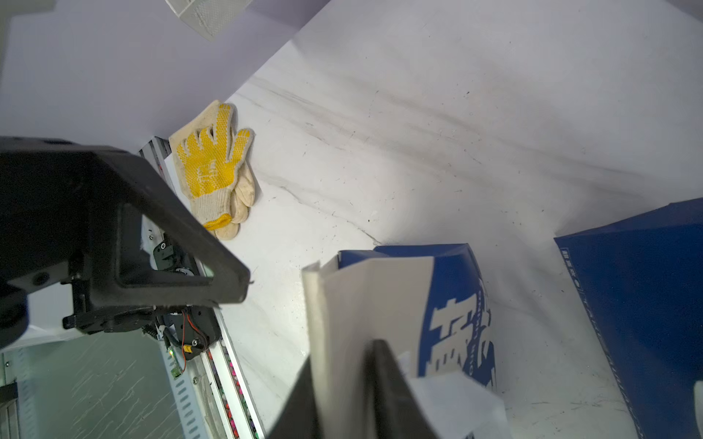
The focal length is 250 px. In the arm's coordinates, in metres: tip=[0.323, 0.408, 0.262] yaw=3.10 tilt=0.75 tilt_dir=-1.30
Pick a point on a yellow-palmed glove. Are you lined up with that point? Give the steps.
Yellow-palmed glove: at (211, 154)
Where the gripper would land if lowered vertically: (398, 302)
Error right in the image ≈ -0.318 m
Error up in the image ≈ 0.225 m
Image right, in the arm's axes = (cos(yaw), sin(yaw)) = (cos(3.10), sin(3.10)) = (-0.999, 0.042)
Image up, in the arm's axes = (-sin(yaw), cos(yaw)) = (-0.042, -0.999)
Move = error right * image right + error up * image up = -0.318 * (-0.999, 0.042) + 0.225 * (-0.042, -0.999) = (0.308, -0.238) m
New position = tip + move = (0.323, 0.408) + (0.308, -0.238) = (0.631, 0.170) m
Length of the move = sqrt(0.308^2 + (-0.238)^2) = 0.389 m
Lined up (within 0.02 m)? 0.389 >= 0.02, so no
